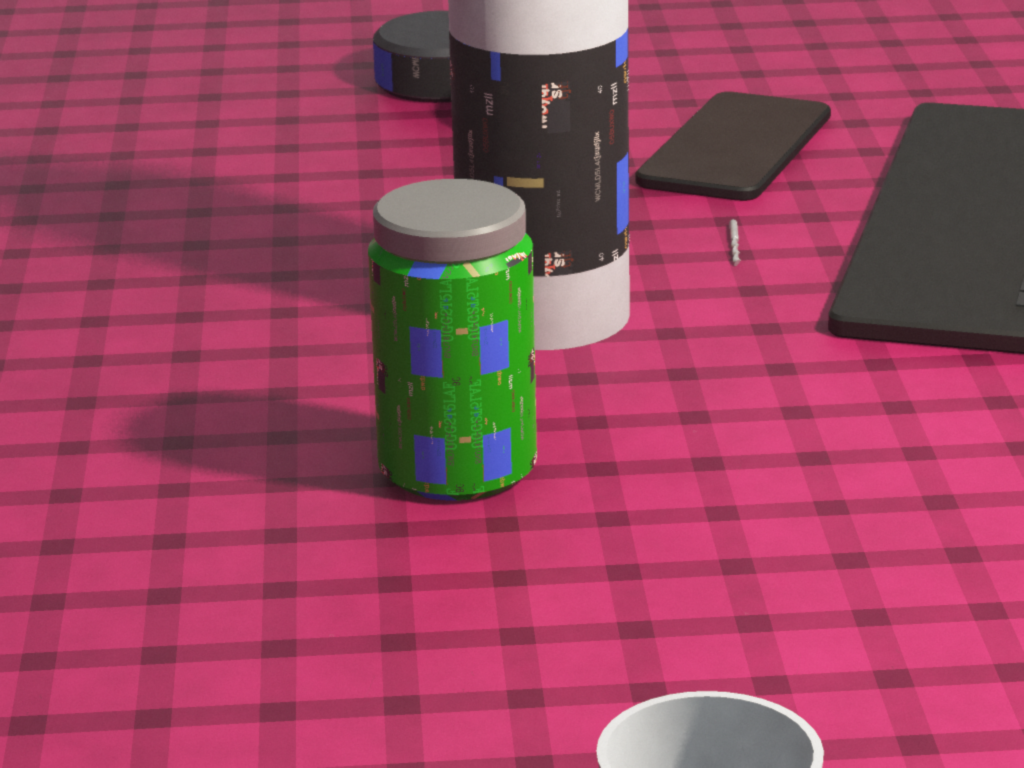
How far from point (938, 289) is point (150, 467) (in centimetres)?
41.7

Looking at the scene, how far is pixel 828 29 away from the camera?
1.868 meters

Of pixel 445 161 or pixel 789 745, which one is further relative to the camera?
pixel 445 161

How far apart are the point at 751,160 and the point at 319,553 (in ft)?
1.636

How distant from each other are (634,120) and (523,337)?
0.491 meters

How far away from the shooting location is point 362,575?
3.974 feet

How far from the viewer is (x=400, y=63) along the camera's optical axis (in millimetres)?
1747

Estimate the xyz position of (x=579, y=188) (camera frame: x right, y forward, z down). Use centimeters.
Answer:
(3.3, 138.4, -9.6)

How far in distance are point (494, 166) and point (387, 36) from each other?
15.85 inches

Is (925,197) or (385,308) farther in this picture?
(925,197)

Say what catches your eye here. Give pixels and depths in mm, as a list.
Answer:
- jar [453,338]: 1231 mm

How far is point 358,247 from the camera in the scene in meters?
1.544

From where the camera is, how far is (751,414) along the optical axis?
4.414 feet

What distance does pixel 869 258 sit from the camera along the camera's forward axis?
148.4 centimetres

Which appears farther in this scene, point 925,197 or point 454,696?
point 925,197

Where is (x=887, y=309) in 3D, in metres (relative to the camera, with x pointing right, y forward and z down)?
(0.189, 1.424, -0.037)

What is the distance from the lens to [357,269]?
151.6cm

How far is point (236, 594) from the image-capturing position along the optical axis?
3.933ft
